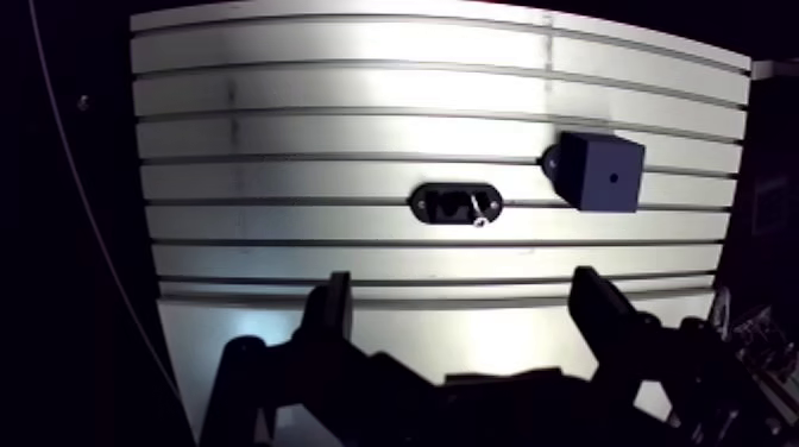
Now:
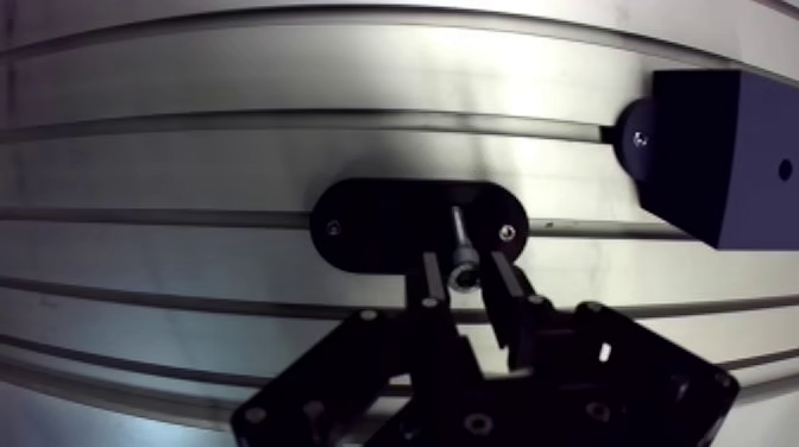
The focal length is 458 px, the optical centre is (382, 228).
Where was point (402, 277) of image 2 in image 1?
[453, 225]
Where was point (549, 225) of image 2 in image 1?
[512, 201]
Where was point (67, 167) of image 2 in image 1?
[275, 176]
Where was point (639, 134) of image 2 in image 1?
[552, 161]
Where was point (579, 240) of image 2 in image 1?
[526, 208]
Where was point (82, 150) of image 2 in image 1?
[287, 168]
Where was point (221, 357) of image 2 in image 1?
[357, 270]
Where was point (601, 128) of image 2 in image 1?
[535, 158]
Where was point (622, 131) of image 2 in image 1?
[544, 160]
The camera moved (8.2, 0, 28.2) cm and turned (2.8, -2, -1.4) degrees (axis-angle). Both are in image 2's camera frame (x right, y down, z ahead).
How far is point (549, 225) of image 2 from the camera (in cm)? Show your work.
In image 1: (512, 201)
Lens distortion: too large to triangulate
Depth by eye ≈ 22.9 cm
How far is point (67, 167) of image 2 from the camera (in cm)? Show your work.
In image 1: (275, 176)
Lens distortion: too large to triangulate
Depth by eye ≈ 21.4 cm
